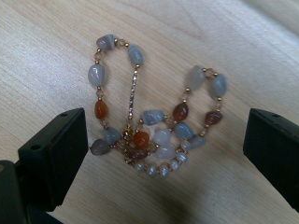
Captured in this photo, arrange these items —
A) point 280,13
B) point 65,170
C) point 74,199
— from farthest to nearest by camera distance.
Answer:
1. point 74,199
2. point 280,13
3. point 65,170

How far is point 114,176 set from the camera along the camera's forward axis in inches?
4.51

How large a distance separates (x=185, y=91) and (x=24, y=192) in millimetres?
80

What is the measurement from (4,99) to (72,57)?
0.05 metres

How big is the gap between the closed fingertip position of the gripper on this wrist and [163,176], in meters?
0.03

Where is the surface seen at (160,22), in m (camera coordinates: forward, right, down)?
(0.101, 0.005, -0.044)

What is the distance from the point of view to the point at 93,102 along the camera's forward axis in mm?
109

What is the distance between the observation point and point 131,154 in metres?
0.11

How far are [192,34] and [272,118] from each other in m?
0.05

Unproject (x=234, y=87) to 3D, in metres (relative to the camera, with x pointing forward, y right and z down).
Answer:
(0.104, 0.043, -0.013)

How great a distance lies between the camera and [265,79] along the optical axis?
0.10 m

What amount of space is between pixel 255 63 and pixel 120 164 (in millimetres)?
88

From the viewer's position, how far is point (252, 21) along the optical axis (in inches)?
3.89

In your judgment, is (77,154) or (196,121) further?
(196,121)

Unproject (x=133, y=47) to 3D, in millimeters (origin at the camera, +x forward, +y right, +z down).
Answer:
(102, -8, -33)

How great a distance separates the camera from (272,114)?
0.08 metres

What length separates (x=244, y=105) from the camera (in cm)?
10.5

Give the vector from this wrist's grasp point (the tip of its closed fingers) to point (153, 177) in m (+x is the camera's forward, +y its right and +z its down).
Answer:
(0.001, -0.006, 0.030)

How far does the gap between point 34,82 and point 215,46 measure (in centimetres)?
9.7

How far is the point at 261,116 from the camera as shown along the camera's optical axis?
0.08 metres

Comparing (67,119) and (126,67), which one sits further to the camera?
(126,67)

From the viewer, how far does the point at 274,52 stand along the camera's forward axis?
0.10 m

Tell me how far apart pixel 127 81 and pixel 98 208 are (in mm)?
76

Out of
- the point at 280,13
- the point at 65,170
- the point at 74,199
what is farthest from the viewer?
the point at 74,199

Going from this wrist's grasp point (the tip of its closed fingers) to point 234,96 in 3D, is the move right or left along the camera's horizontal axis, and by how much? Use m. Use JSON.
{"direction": "right", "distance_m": 0.035}

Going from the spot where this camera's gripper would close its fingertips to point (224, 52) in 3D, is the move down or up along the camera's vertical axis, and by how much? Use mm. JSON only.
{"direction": "up", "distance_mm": 36}

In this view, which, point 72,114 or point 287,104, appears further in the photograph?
point 287,104
